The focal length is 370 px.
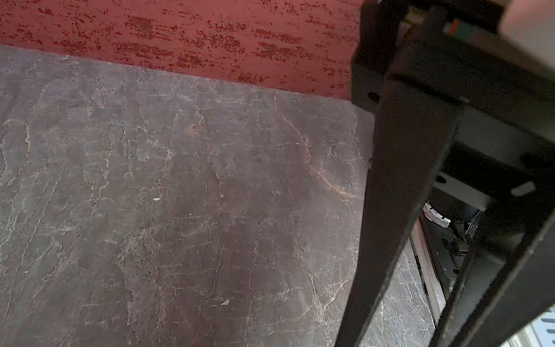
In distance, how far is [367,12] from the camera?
0.342 feet

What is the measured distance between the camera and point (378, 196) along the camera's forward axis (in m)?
0.10

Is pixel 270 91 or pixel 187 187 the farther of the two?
pixel 270 91

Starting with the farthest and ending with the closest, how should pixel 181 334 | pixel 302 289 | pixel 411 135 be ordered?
1. pixel 302 289
2. pixel 181 334
3. pixel 411 135

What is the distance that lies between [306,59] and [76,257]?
46.1 cm

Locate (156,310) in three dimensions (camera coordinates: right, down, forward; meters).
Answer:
(-0.094, 0.103, 0.299)

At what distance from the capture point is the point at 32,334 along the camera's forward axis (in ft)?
0.91

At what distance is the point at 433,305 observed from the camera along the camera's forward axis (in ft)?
1.07

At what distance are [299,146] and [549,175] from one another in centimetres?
40.9

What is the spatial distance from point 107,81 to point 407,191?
55.5cm

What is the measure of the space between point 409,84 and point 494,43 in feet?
0.08

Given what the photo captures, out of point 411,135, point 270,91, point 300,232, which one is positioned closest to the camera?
point 411,135

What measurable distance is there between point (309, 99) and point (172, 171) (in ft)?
0.86

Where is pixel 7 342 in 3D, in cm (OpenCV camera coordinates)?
(-18.6, 11.1, 27.2)

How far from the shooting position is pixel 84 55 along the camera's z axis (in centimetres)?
68.2

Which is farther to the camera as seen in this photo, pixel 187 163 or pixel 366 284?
pixel 187 163

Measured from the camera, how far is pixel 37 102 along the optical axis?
0.50 metres

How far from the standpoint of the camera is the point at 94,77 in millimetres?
567

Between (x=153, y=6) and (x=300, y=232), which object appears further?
(x=153, y=6)

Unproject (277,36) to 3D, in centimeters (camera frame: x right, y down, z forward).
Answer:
(0.4, -20.5, 63.7)

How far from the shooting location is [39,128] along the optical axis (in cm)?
46.4

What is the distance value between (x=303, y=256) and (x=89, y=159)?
256 mm

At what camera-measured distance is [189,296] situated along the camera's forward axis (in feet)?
1.02
